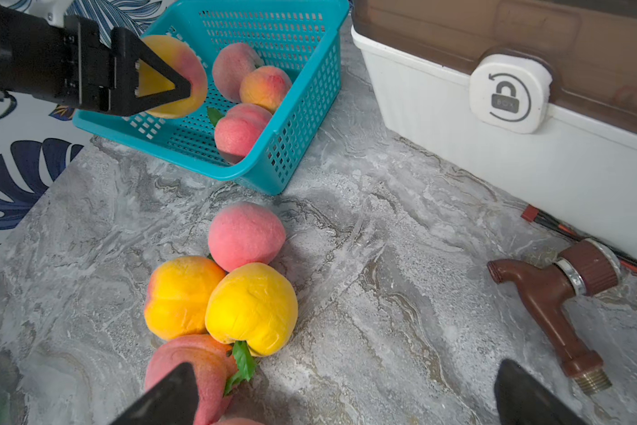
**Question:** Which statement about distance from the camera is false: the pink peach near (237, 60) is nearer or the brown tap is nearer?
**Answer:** the pink peach is nearer

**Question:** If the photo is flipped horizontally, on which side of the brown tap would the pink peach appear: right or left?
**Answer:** right

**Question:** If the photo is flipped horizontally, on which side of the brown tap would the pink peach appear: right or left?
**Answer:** right

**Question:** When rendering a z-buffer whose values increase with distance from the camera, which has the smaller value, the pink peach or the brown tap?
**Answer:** the brown tap

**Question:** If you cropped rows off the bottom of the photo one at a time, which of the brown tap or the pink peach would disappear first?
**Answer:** the brown tap

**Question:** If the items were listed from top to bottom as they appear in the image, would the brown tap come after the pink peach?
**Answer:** yes

